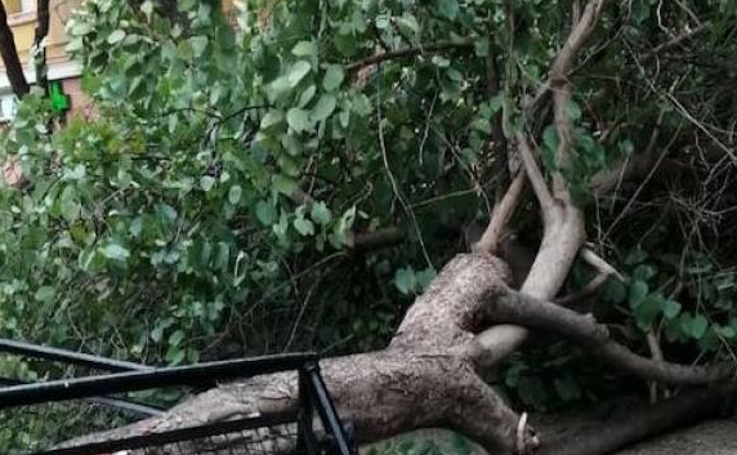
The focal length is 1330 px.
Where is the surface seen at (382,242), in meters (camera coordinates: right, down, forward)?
(0.08, 0.09, 7.95)

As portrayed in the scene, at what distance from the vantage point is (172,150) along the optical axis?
24.4 ft

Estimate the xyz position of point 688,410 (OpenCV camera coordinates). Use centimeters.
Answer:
(181, 103, 748)

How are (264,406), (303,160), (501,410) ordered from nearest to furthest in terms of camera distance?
(264,406) → (501,410) → (303,160)

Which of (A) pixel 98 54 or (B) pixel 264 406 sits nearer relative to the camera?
(B) pixel 264 406

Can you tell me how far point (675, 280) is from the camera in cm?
741

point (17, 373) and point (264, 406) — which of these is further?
point (17, 373)

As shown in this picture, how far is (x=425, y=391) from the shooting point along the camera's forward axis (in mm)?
5693

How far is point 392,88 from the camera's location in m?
7.54

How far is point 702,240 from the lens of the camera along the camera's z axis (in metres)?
7.47

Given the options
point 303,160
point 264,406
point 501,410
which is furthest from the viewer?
point 303,160

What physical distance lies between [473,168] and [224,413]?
3486 millimetres

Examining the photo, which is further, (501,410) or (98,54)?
(98,54)

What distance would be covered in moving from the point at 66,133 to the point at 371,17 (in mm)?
1935

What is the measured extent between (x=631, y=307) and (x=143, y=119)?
2.92 meters

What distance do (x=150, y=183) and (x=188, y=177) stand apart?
239mm

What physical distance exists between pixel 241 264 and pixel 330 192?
32.4 inches

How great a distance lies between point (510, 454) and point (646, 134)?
2450 millimetres

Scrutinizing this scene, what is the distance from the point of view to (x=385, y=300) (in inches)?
327

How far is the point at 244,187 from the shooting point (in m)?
6.96

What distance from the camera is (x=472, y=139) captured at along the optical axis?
7.69 m

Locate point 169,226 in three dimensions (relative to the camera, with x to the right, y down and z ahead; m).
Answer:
(-1.10, -0.01, 7.33)

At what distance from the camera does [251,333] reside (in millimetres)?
8038
